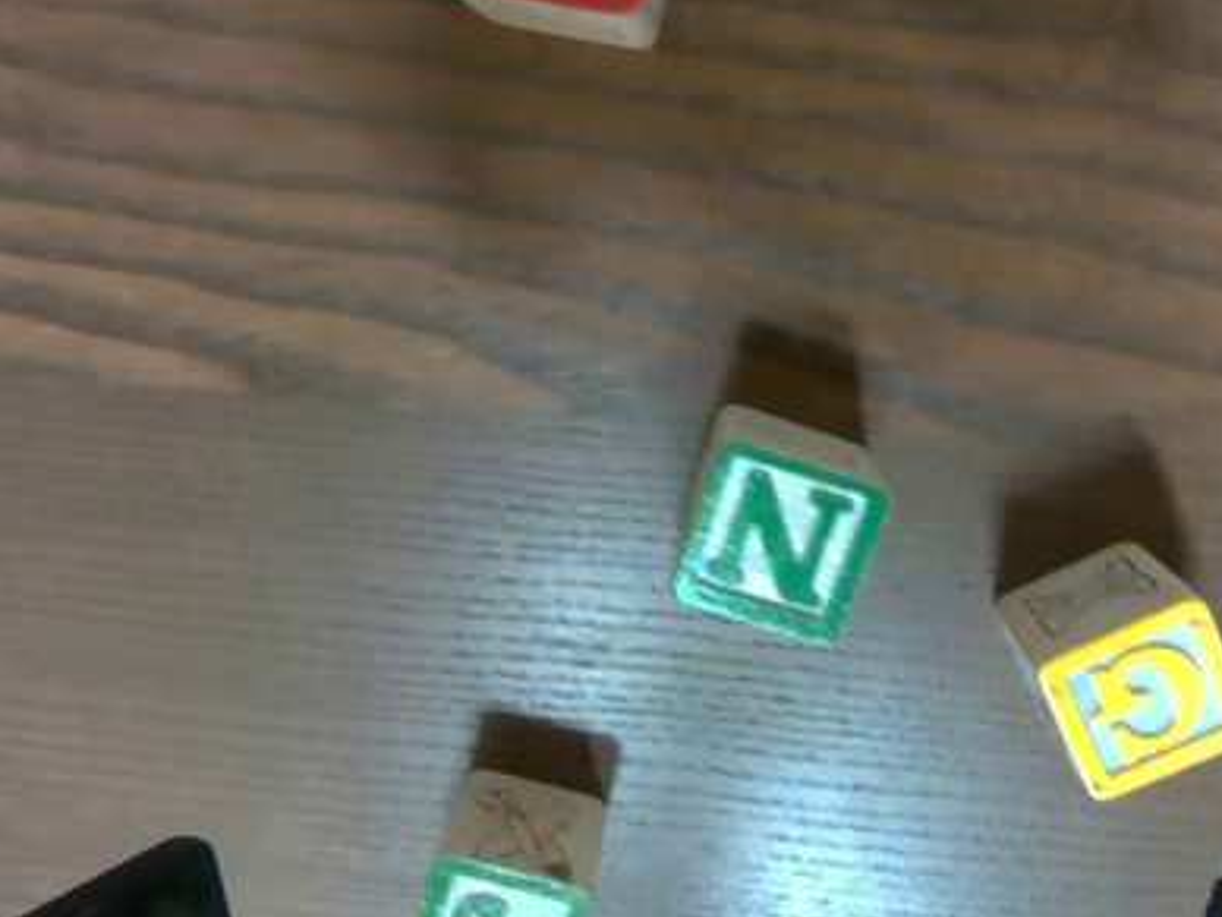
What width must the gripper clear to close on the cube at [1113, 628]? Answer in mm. About 31 millimeters.
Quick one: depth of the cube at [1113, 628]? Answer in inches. 6.8 inches or so.
